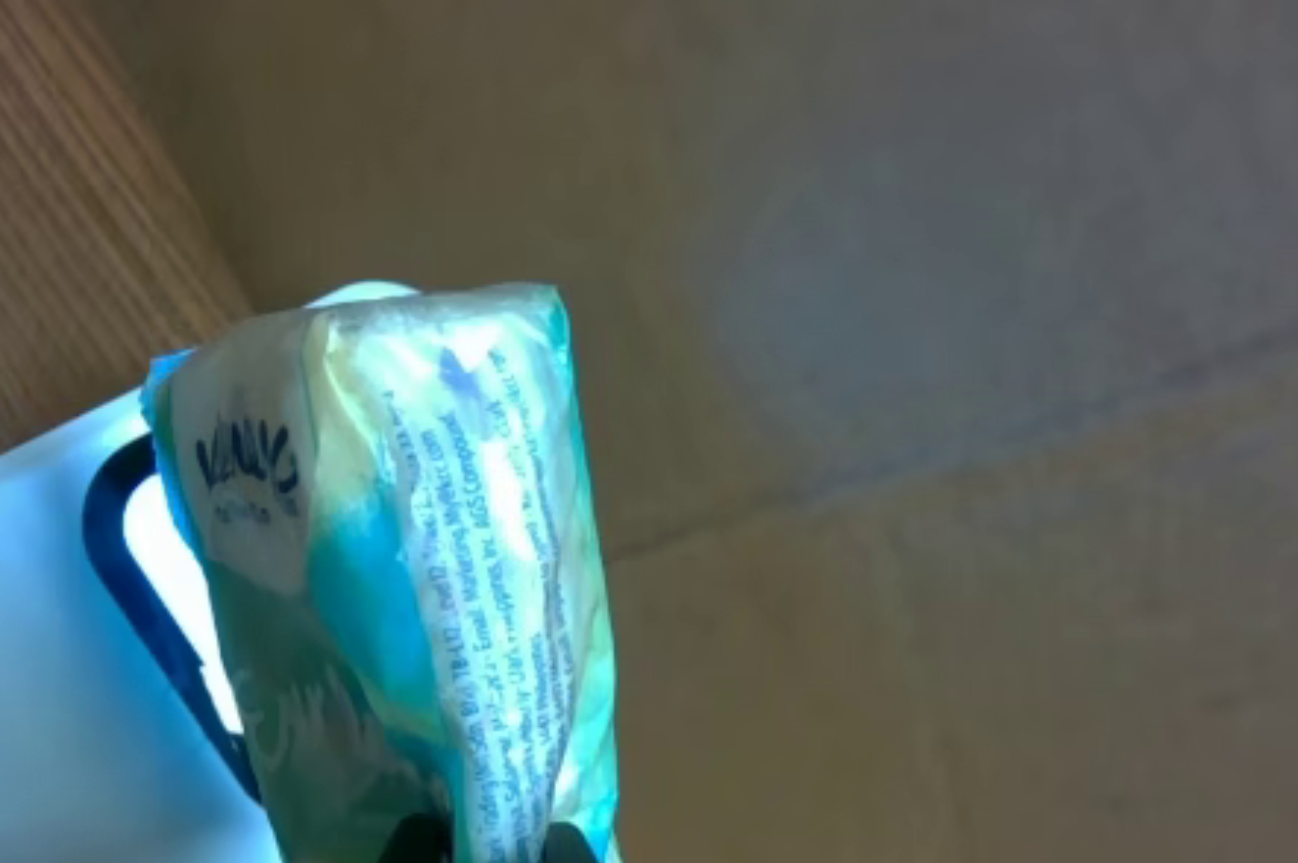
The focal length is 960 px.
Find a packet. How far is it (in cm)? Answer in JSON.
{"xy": [365, 427], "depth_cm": 8.2}
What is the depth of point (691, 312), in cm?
23.5
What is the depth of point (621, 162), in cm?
23.1
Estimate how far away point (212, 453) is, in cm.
9.6
